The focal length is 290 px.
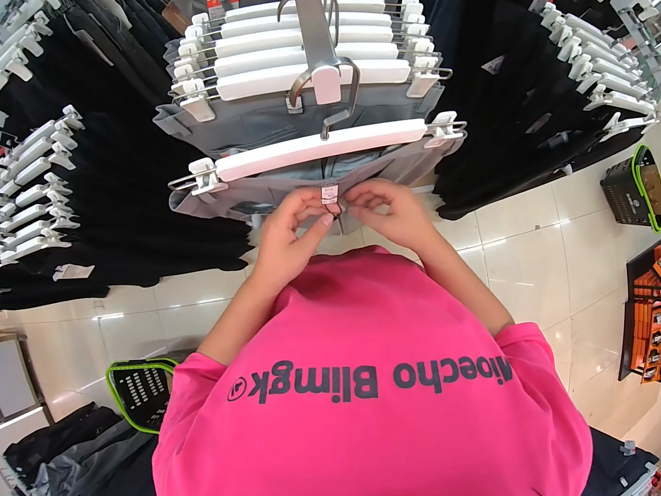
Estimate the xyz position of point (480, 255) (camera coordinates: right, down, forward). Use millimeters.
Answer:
(798, 46, 1394)

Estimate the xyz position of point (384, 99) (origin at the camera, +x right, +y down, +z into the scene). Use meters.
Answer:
(0.063, -0.178, 0.311)

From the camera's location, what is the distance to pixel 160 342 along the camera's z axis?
4.764 ft

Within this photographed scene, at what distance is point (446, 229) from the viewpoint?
4.636ft

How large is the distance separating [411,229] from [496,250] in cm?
133.1

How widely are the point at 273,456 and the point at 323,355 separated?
91mm

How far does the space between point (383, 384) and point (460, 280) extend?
0.20 metres

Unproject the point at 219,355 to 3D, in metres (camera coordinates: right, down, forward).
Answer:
(-0.139, 0.134, 0.325)

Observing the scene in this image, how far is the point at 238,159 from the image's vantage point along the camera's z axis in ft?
0.77

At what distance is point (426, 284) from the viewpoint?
1.023 feet

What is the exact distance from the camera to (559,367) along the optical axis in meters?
1.35

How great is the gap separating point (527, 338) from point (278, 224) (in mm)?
346

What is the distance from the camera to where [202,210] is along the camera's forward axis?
0.32m

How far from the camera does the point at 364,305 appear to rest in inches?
11.02

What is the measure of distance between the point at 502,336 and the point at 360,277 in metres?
0.20

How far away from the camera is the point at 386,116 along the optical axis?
33.9 centimetres

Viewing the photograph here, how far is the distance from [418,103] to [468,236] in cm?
126.7

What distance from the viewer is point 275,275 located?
313mm
